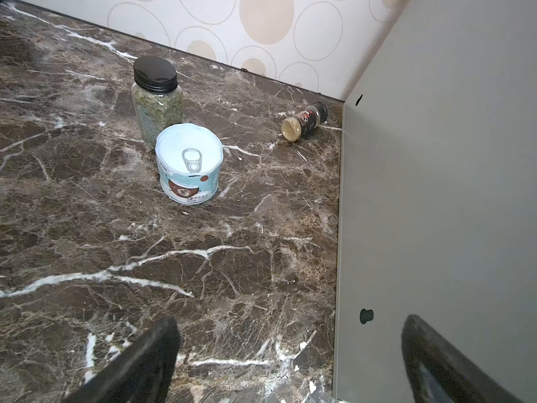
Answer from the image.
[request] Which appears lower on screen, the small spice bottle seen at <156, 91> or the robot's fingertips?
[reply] the robot's fingertips
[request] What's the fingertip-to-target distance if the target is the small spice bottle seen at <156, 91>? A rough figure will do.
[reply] around 27 cm
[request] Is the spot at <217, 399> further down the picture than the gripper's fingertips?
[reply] yes
